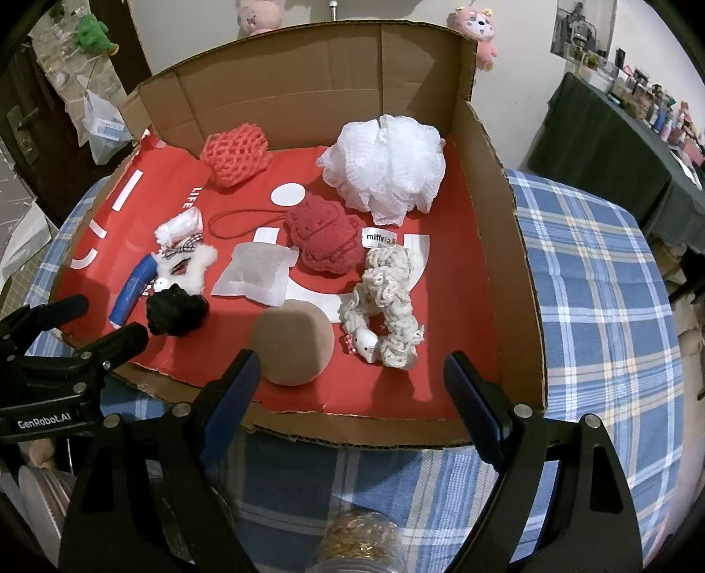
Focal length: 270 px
As seen in the photo, which lies farther from the camera: point x=311, y=430 or point x=400, y=56? Answer: point x=400, y=56
Which of these is closer to the viewer: point x=423, y=509 or point x=403, y=156? Answer: point x=423, y=509
is point x=447, y=73 closer than 40 cm to the camera
True or false? Answer: true
Please tell me the depth of point x=369, y=247 as seen from the camera. Answer: 17 cm
What's the range from the camera to point x=149, y=286? Answer: 20 cm
Find the real distance, not the image one, between point x=403, y=156 and point x=400, y=56. Answer: 11 cm
How far is point x=149, y=286 located from point x=447, y=73? Answer: 33 cm
